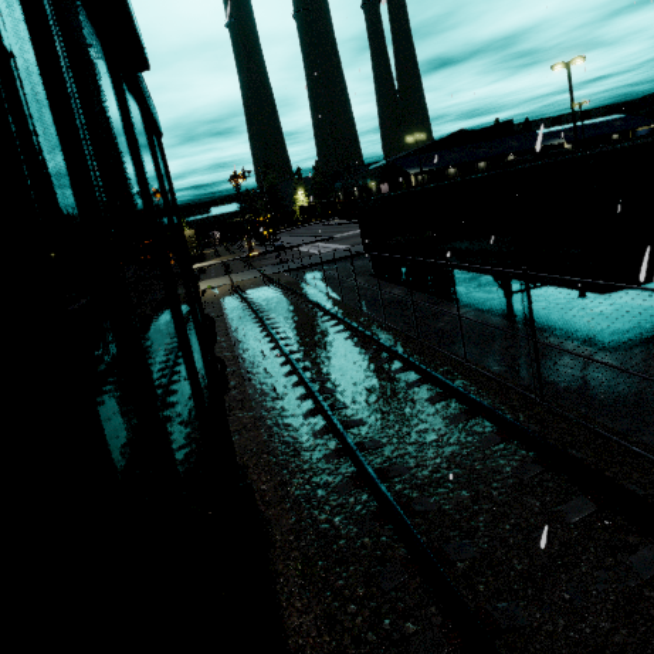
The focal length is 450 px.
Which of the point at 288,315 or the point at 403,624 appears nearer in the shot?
the point at 403,624

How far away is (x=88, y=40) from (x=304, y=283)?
2168cm

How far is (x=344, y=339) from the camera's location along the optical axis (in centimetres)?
1222

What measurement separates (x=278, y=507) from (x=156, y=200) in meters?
4.46

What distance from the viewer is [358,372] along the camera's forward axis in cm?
981

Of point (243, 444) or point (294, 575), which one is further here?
point (243, 444)

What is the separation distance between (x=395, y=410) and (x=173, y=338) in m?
6.06

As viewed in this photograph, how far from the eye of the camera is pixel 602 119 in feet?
263

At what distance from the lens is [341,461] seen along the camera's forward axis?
21.7ft

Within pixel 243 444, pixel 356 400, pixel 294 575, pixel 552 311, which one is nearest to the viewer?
pixel 294 575

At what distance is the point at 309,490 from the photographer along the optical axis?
20.5ft

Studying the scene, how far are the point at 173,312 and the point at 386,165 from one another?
227 feet

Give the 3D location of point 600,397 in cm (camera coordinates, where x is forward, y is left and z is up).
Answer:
(743, -417, -106)

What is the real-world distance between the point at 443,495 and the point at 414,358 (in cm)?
456

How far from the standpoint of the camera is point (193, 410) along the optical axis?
2386 millimetres

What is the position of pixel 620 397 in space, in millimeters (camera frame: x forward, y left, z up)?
(7492, -4500, -1066)

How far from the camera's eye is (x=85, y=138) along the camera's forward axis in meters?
1.04

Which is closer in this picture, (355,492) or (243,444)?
(355,492)

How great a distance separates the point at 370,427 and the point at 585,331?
6439mm

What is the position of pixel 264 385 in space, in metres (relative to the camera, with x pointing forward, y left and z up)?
(10.28, 1.42, -1.30)

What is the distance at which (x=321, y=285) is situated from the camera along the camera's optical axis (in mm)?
21920

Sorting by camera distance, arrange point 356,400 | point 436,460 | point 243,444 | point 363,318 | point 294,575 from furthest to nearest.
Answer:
point 363,318 > point 356,400 > point 243,444 > point 436,460 > point 294,575

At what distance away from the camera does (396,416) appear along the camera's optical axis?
7647 millimetres
